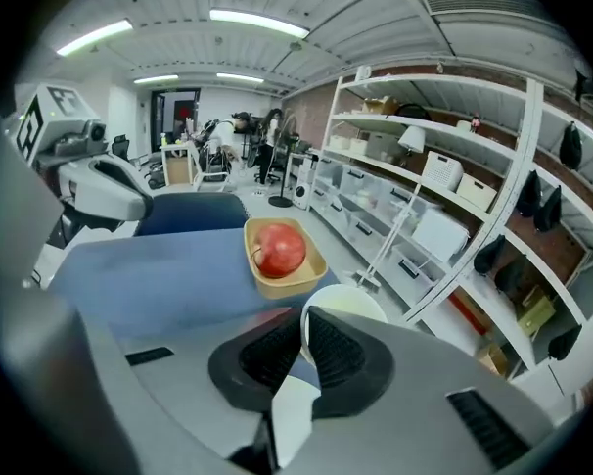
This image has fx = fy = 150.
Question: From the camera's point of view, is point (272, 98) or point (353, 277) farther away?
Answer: point (272, 98)

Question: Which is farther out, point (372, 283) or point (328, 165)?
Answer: point (328, 165)

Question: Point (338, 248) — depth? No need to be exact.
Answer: 168 centimeters

